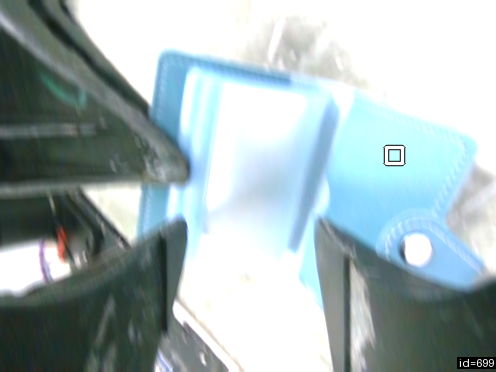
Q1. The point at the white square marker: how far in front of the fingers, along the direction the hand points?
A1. 9 millimeters

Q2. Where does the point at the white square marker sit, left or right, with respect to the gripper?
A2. right

